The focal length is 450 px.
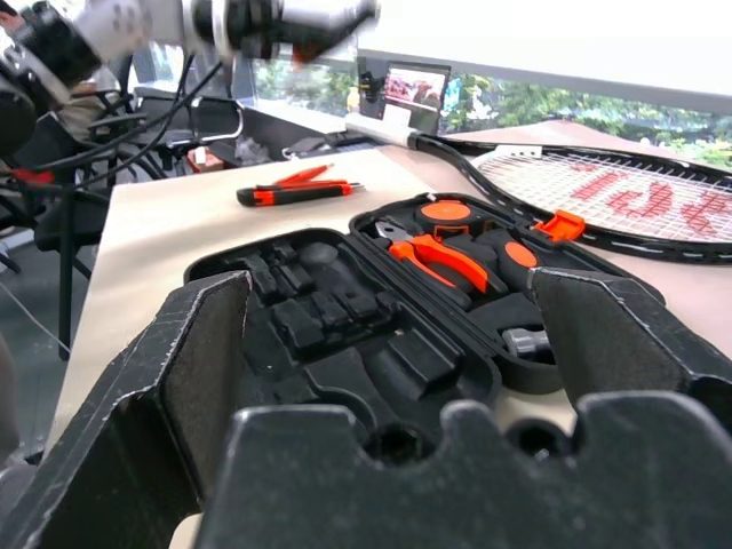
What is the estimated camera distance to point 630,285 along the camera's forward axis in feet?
0.24

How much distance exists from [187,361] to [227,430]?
1.9cm

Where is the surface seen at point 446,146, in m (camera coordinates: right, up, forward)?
(0.121, 0.171, 0.628)

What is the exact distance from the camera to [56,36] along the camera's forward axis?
33.9 cm

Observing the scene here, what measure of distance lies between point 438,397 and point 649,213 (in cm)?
34.2

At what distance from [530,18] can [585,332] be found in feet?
3.42

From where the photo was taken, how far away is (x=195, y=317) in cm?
7.0

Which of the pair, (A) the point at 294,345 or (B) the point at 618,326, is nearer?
(B) the point at 618,326

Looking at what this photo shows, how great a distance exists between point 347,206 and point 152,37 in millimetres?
251

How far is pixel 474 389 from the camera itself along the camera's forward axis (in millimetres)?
259

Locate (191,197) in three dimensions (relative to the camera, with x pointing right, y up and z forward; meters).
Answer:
(-0.212, 0.092, 0.569)

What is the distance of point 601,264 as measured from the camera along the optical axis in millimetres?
342

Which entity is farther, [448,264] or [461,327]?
[448,264]

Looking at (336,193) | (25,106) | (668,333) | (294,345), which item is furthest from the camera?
(336,193)

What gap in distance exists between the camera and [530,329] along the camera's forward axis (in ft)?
0.97

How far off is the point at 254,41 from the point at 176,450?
38.3 centimetres

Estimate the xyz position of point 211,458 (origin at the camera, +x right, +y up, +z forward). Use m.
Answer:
(-0.023, -0.029, 0.069)

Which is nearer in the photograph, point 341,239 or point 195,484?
point 195,484

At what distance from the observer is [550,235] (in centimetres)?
38.5

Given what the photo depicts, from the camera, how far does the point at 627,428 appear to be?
4.5 centimetres

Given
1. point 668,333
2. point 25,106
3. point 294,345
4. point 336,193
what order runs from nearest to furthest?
point 668,333
point 294,345
point 25,106
point 336,193

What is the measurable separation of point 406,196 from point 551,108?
60.6 centimetres

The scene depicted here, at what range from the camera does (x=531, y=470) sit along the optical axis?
0.04 metres
